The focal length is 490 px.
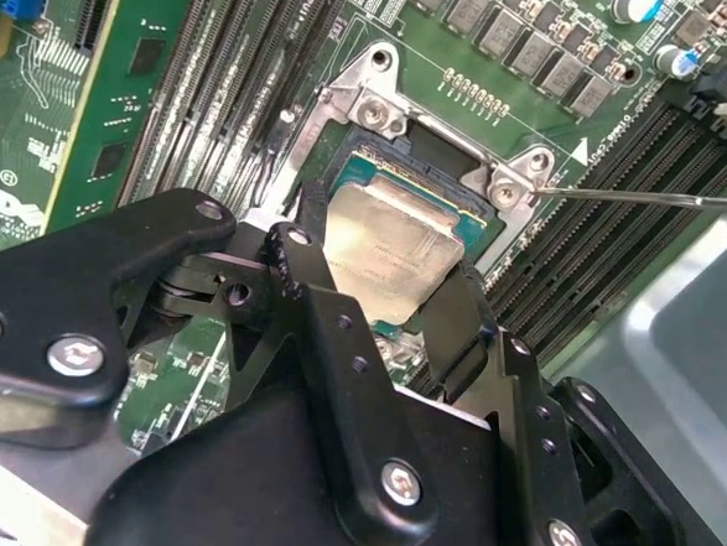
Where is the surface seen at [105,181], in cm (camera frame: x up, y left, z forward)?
(2.6, 7.2, 13.4)

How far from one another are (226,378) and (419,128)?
0.120 meters

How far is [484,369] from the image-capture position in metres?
0.116

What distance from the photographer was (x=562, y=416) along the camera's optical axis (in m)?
0.098

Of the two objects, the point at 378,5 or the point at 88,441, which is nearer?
the point at 88,441

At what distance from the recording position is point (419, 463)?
0.217 feet

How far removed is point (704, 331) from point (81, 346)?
16.7 cm

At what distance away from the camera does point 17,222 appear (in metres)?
0.157

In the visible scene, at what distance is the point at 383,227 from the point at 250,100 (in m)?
0.052

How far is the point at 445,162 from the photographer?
0.486 ft

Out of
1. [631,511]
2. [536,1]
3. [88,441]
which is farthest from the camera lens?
[536,1]

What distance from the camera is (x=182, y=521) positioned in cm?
5.1

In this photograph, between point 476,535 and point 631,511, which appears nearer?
point 476,535

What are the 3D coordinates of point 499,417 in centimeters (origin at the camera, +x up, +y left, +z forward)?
(-2.8, -2.6, 9.5)

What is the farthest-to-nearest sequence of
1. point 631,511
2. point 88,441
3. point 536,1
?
point 536,1
point 631,511
point 88,441

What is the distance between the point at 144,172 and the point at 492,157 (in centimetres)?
10.4

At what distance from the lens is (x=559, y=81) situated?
0.131m

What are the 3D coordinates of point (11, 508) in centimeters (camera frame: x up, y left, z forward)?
(-2.6, 4.0, 5.4)

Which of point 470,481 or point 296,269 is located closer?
point 470,481

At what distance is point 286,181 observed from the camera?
0.150 m

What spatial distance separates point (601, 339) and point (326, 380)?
0.143 m

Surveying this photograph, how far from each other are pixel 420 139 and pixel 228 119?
2.19 inches

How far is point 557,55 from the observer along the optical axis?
13.0cm
